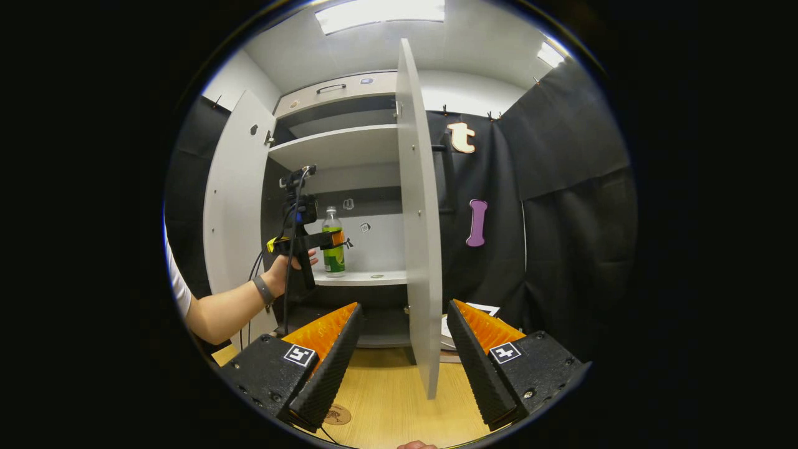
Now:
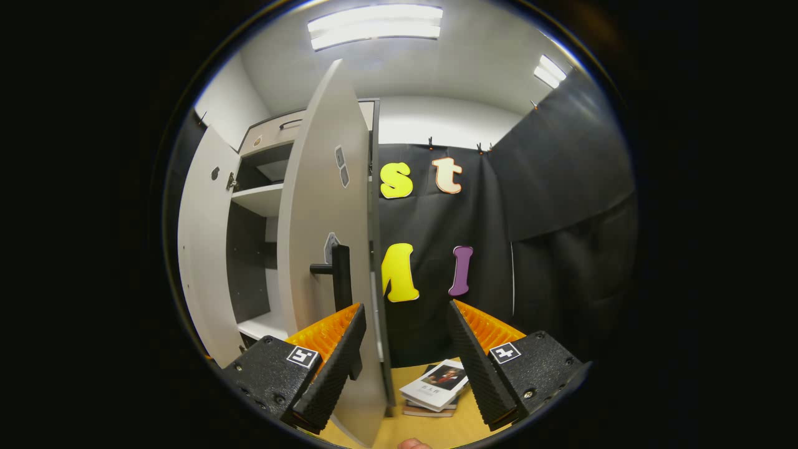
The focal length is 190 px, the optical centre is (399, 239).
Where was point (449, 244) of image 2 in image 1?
[466, 198]
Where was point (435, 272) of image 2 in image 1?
[454, 223]
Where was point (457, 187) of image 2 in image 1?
[472, 148]
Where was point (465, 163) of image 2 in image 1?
[477, 128]
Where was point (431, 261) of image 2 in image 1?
[449, 213]
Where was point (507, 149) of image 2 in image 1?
[515, 118]
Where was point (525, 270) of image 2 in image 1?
[536, 226]
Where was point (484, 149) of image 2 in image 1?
[494, 117]
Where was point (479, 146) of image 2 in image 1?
[489, 114]
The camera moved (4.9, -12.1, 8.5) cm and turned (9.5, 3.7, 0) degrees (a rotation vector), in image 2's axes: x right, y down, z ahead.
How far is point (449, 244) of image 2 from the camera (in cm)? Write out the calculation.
Match in image 1: (466, 198)
Lens distortion: too large to triangulate
Estimated depth ~ 86.3 cm
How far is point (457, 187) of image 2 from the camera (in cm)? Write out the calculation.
Match in image 1: (472, 148)
Lens distortion: too large to triangulate
Estimated depth ~ 89.2 cm
